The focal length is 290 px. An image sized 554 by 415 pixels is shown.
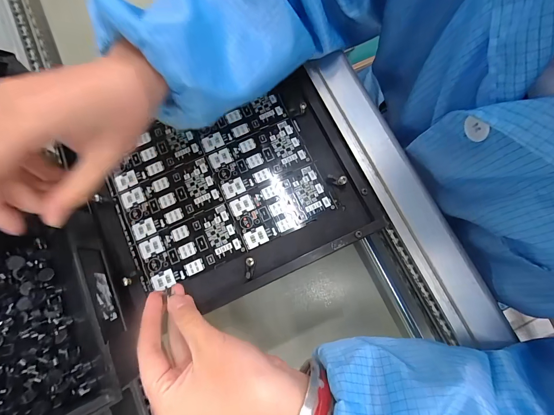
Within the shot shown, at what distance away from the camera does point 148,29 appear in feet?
0.543

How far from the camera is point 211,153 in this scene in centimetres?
30.7

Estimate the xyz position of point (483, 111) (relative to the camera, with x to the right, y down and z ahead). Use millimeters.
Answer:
(130, -61, 181)

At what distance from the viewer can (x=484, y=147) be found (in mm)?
198

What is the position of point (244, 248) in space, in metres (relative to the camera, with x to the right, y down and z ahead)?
(-0.032, 0.041, 0.284)

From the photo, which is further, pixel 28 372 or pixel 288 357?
pixel 288 357

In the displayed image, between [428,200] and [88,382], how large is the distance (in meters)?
0.328

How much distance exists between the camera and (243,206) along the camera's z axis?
29.3cm

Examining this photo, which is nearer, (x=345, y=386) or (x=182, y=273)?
(x=345, y=386)

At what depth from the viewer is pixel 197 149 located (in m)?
0.308

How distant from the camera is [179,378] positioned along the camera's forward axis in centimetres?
18.2

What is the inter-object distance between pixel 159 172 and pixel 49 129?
15.8 cm

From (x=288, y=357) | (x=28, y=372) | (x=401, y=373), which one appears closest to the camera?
(x=401, y=373)

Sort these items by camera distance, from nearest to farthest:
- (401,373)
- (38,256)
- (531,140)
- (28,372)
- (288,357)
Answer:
(531,140) < (401,373) < (28,372) < (38,256) < (288,357)

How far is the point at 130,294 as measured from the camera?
27.4 centimetres

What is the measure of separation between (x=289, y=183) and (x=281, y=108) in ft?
0.282

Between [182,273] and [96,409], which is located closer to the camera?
[96,409]

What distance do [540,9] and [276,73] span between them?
0.554 ft

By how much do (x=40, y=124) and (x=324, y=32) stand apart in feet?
0.802

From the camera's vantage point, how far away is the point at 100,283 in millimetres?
226

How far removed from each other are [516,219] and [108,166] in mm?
283

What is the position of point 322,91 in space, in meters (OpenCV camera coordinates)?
(0.049, -0.126, 0.312)

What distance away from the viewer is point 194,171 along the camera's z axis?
30.3 cm
